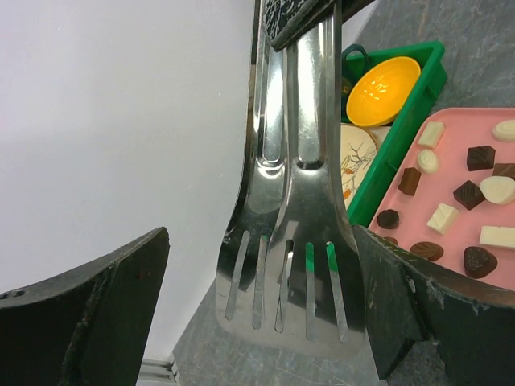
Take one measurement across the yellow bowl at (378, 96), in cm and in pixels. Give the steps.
Physical size: about 12.6 cm
Edges: (358, 126), (405, 56)
Size in pixels = sqrt((405 - 358)^2 + (126 - 56)^2) = 84 px
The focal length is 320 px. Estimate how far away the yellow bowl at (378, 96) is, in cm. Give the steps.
Depth = focal length * physical size / size in pixels = 320 * 12.6 / 84 = 48.0 cm
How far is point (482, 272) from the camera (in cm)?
33.0
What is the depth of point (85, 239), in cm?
58.8
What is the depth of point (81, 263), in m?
0.597
